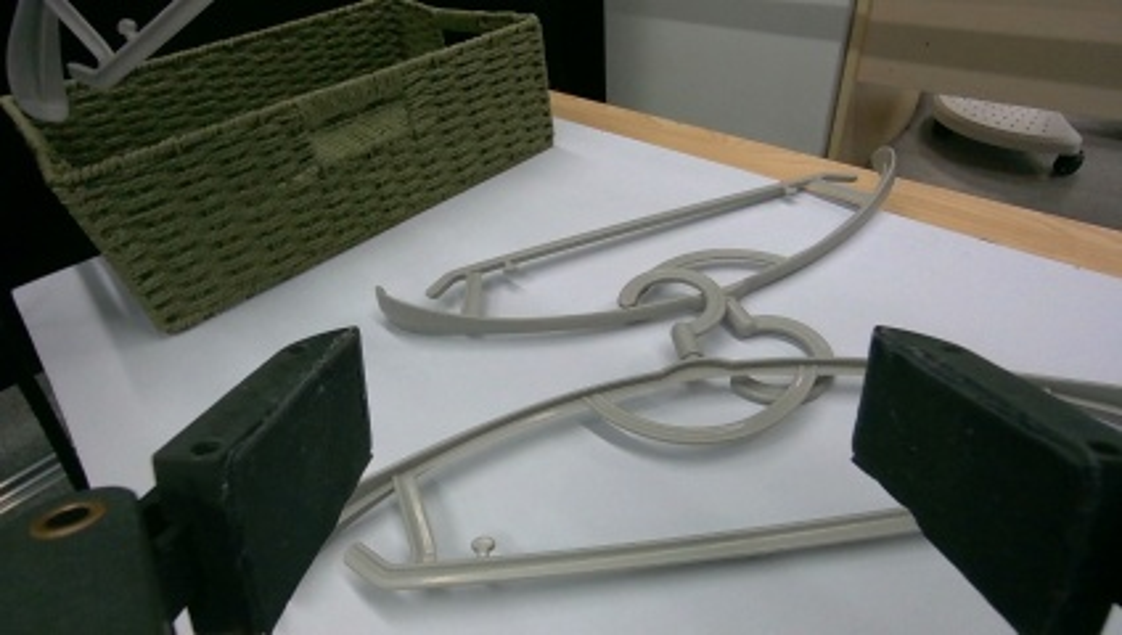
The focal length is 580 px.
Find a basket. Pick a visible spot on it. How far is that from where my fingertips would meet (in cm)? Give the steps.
Where the fingertips would meet: at (605, 350), depth ~ 11.2 cm
Basket: at (281, 138), depth ~ 40.0 cm
Forward = object depth - fingertip depth = 40.0 - 11.2 = 28.8 cm
Right of the fingertips ~ -20.3 cm
Down from the fingertips ~ -13.1 cm
Distance = sqrt(forward**2 + right**2 + down**2) = sqrt(28.8**2 + (-20.3)**2 + (-13.1)**2) = 37.6 cm
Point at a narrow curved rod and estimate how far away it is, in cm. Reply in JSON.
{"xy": [422, 321], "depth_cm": 36.8}
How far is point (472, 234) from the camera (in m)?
0.466
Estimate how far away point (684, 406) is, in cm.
30.7
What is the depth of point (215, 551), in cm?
6.2
